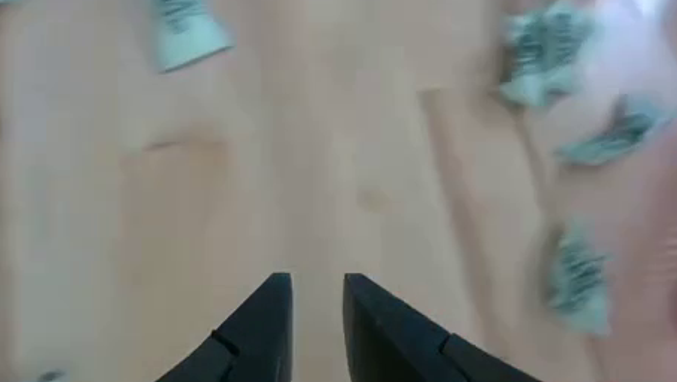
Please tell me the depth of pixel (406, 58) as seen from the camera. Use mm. It's about 235 millimetres away.
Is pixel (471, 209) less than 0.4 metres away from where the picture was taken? Yes.
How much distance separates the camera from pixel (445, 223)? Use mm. The camera is 212 millimetres from pixel (445, 223).
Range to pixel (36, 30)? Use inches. The camera is 7.9 inches from pixel (36, 30).
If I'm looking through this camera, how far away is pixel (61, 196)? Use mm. 182 millimetres or so.
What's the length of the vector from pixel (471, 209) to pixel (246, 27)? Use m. Straight line: 0.129 metres.
